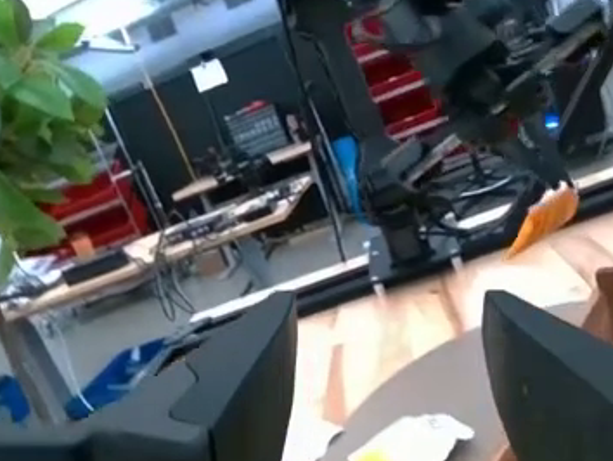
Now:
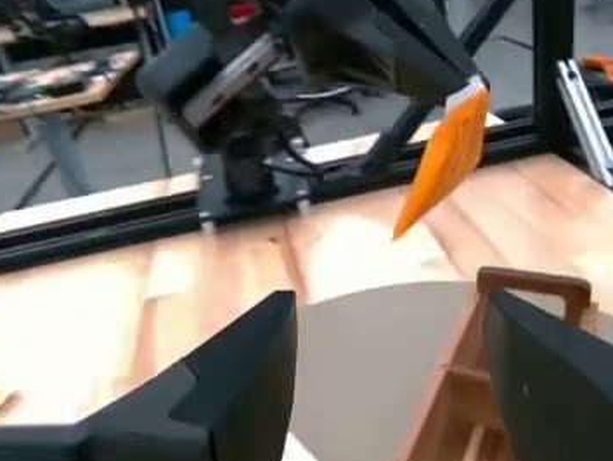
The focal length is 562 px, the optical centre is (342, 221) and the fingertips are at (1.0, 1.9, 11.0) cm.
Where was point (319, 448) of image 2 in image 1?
[470, 420]
